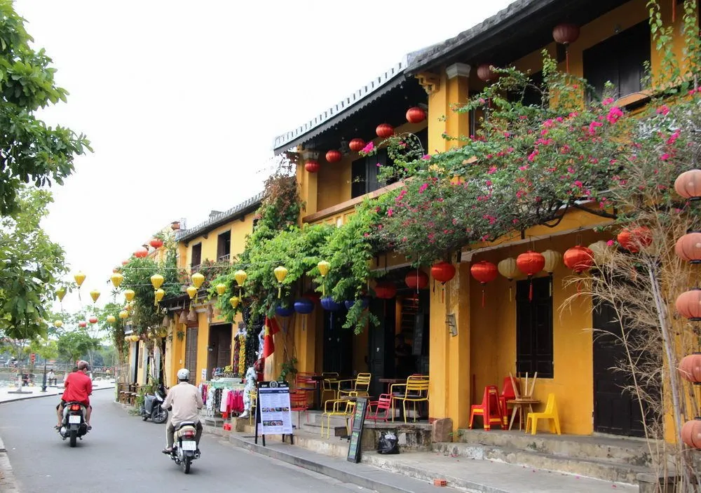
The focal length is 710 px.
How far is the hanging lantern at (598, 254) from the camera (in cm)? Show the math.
Edges: (596, 242), (605, 262)
Real span ≈ 29.0 cm
Span in the image = √((605 - 596)² + (262 - 242)²) = 22 px
Distance from the camera = focal length · real span / span in the image = 710 · 29.0 / 22 = 935.9 cm
